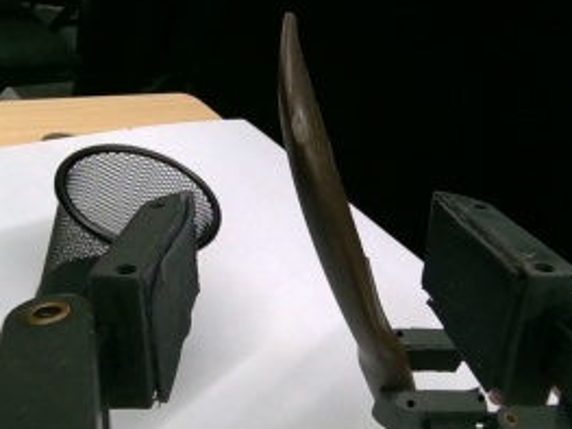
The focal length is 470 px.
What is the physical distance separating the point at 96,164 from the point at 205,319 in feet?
0.45

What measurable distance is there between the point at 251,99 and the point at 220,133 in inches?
34.79

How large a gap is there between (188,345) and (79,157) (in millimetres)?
141

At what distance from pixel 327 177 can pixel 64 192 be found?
0.564 ft

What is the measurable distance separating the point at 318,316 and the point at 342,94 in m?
0.96

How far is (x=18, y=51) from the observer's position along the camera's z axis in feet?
3.17

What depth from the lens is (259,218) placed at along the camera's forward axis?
47.3 centimetres

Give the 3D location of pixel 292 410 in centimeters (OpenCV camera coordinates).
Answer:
(0.4, 13.2, 31.4)

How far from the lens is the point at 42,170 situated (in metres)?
0.39

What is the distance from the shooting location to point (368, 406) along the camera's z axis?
0.35 meters

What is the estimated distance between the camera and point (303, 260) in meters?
0.45

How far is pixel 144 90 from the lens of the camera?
148.5cm

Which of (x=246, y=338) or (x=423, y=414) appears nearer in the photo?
(x=423, y=414)

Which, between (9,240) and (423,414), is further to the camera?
(9,240)

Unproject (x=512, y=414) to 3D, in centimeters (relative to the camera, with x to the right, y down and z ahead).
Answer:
(8.6, 7.6, 17.6)

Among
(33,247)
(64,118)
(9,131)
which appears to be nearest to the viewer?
(33,247)

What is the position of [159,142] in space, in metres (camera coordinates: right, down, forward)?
(-0.133, -0.075, 0.499)

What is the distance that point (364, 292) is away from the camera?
0.13m

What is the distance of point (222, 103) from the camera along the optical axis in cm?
148.7

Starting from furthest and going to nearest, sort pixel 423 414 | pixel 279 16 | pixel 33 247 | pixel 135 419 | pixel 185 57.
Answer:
pixel 185 57, pixel 279 16, pixel 33 247, pixel 135 419, pixel 423 414

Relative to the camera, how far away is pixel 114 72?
1451 millimetres

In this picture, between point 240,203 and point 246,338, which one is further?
point 240,203
